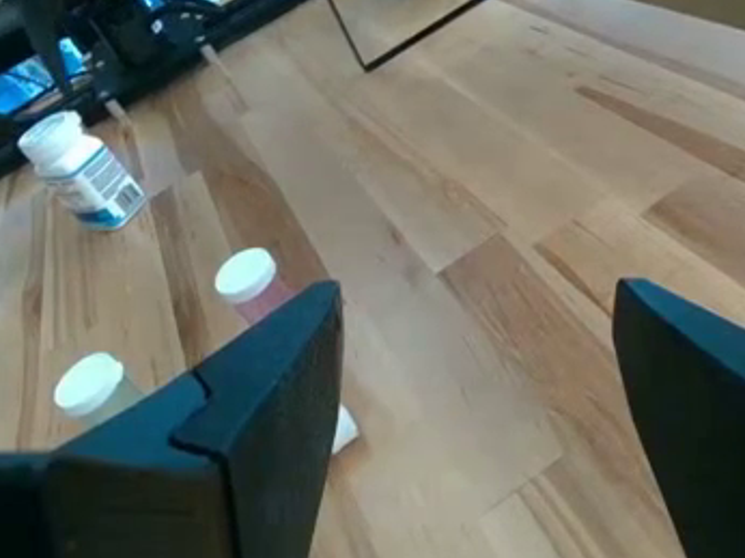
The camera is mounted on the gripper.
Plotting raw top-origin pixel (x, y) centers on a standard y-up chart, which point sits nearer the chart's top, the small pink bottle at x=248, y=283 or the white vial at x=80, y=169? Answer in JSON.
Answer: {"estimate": "the small pink bottle"}
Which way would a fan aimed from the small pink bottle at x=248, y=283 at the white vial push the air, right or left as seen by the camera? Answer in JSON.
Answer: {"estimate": "left"}
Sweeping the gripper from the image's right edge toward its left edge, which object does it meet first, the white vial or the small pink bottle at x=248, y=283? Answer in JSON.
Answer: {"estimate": "the small pink bottle"}
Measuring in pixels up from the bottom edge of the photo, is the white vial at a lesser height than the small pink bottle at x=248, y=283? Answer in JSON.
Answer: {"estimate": "no"}
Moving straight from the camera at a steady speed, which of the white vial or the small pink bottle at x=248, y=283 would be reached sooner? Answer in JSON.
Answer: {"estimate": "the small pink bottle"}
